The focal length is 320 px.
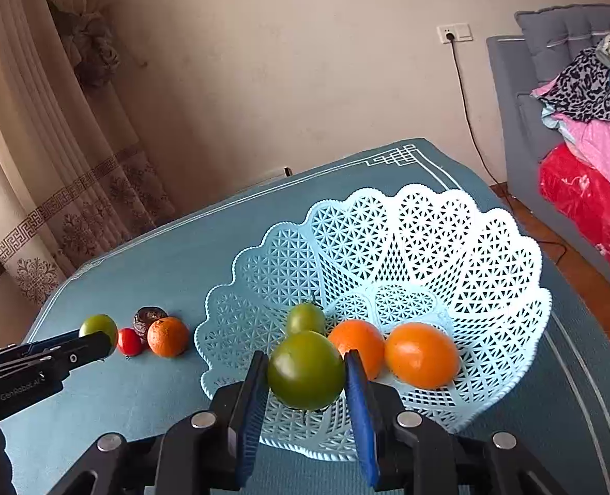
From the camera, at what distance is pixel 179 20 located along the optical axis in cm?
107.1

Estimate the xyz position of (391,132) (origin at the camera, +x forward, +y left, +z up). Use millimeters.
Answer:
(1392, -402, 548)

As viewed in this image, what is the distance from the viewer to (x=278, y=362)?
0.107 metres

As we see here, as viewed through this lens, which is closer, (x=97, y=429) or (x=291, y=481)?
(x=291, y=481)

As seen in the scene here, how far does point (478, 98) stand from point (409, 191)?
1476mm

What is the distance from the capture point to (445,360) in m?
0.146

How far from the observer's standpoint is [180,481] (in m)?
0.049

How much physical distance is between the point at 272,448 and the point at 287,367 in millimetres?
108

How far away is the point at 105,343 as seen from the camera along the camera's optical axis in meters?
0.186

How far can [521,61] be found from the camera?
105.1cm

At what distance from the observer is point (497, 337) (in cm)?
14.9

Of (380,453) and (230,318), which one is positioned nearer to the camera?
(380,453)

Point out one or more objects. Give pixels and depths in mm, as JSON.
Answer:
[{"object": "pale blue lattice basket", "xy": [480, 248], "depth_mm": 200}, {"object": "small green tomato", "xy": [305, 319], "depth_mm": 215}]

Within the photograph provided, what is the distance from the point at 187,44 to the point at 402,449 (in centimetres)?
154.3

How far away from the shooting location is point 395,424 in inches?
2.82

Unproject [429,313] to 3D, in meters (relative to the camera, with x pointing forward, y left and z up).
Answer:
(0.207, -0.088, -0.045)

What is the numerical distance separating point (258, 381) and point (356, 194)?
0.668 ft

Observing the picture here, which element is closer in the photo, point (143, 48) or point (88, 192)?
point (88, 192)
